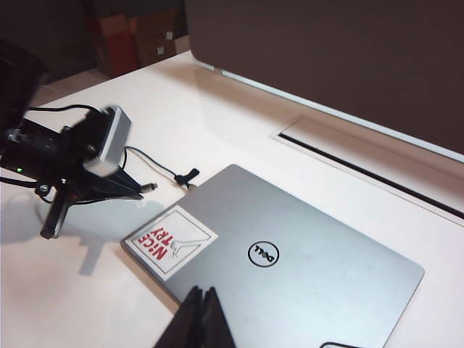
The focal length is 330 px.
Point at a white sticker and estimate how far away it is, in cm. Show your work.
Position in the image: (176, 237)
Edges: (147, 260), (196, 219)
Size in the image = √((196 − 147)² + (260 − 219)²) = 64 px
Actual size ≈ 8.6 cm
Distance = focal length × actual size / size in the image = 330 × 8.6 / 64 = 44.3 cm
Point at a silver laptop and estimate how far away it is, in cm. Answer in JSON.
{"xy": [299, 279], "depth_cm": 39.7}
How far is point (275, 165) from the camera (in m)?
0.599
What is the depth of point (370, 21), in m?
0.555
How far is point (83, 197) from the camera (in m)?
0.376
